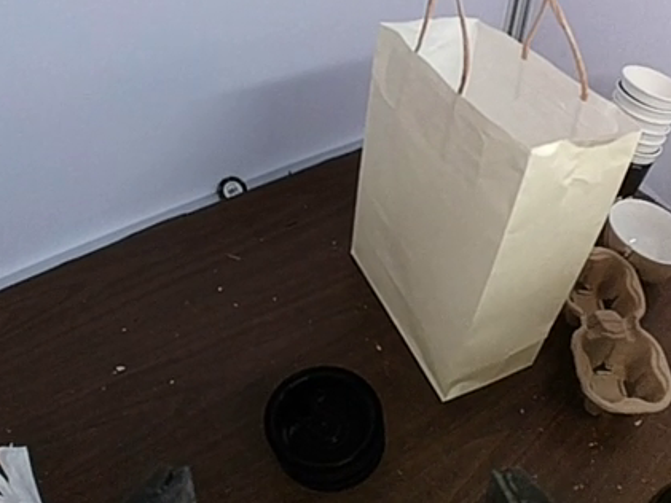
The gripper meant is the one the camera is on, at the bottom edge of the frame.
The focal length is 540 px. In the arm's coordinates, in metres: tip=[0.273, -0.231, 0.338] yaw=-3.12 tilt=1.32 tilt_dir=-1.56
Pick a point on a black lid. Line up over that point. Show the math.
Black lid: pixel (322, 417)
Going straight down, the gripper lands: below the image
Gap right in the image ≈ -0.003 m
Gap up in the image ≈ 0.176 m
Image right, in the arm's axes = (cos(yaw), sin(yaw)) = (cos(-3.12), sin(-3.12)) = (-1.000, -0.022)
Image up, in the arm's axes = (-sin(yaw), cos(yaw)) = (0.022, -1.000)
Move = gap right × image right + gap up × image up = -0.003 × (-1.000, -0.022) + 0.176 × (0.022, -1.000) = (0.007, -0.176) m
Target = tip + move = (0.273, -0.231) + (0.007, -0.176) = (0.280, -0.407) m
Length of the move = √(0.007² + (-0.176)²) = 0.176 m
Lined up before moving (within 0.02 m)? 0.176 ≥ 0.02, so no
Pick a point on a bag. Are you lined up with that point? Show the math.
Bag: pixel (496, 159)
Going straight down, the gripper lands: below the image
Gap right in the image ≈ 0.098 m
Gap up in the image ≈ 0.233 m
Image right, in the arm's axes = (cos(yaw), sin(yaw)) = (cos(-3.12), sin(-3.12)) = (-1.000, -0.022)
Image up, in the arm's axes = (-sin(yaw), cos(yaw)) = (0.022, -1.000)
Move = gap right × image right + gap up × image up = 0.098 × (-1.000, -0.022) + 0.233 × (0.022, -1.000) = (-0.093, -0.235) m
Target = tip + move = (0.273, -0.231) + (-0.093, -0.235) = (0.180, -0.466) m
Length of the move = √((-0.093)² + (-0.235)²) = 0.253 m
Lined up (within 0.02 m)? 0.253 ≥ 0.02, so no
